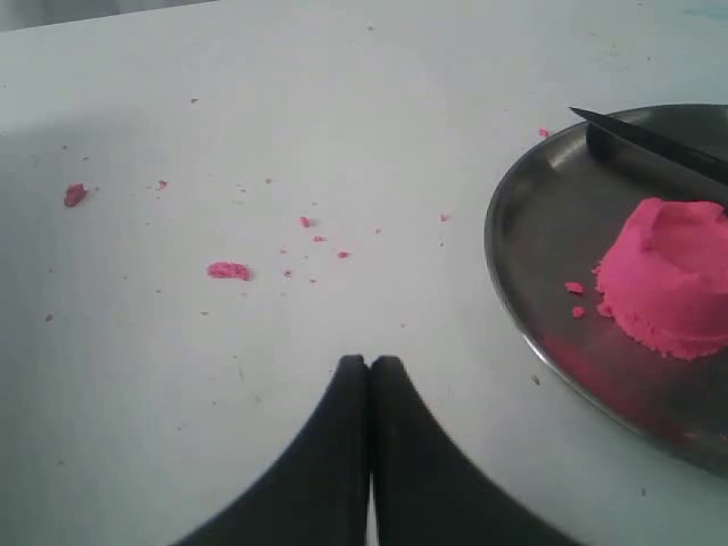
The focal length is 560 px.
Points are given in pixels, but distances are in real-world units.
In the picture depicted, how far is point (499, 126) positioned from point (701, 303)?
205 mm

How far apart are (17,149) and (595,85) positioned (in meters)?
0.463

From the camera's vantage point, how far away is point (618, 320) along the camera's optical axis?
0.276 m

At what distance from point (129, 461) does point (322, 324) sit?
109 millimetres

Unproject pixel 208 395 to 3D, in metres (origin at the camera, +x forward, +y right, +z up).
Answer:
(0.274, -0.075, -0.072)

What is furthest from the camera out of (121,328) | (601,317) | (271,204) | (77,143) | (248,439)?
(77,143)

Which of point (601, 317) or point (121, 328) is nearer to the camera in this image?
point (601, 317)

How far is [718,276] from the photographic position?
9.62 inches

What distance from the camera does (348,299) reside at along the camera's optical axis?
0.306m

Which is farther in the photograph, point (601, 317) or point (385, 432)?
point (601, 317)

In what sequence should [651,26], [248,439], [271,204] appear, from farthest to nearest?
[651,26] → [271,204] → [248,439]

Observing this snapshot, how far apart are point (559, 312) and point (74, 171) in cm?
36.0

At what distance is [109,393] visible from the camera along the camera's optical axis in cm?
28.1

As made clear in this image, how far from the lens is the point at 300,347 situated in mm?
287

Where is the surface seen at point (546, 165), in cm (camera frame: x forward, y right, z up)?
(35.3, 11.6, 5.2)

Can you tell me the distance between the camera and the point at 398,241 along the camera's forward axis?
13.16 inches

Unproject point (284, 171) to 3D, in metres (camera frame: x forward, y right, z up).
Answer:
(0.399, -0.055, 0.055)

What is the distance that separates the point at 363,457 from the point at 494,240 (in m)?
0.239

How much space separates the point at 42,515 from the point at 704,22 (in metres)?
0.587

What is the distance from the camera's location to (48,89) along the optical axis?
0.534 metres

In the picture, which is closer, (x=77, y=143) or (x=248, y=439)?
(x=248, y=439)

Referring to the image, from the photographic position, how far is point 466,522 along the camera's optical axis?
0.063m

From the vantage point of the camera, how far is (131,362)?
29.3cm
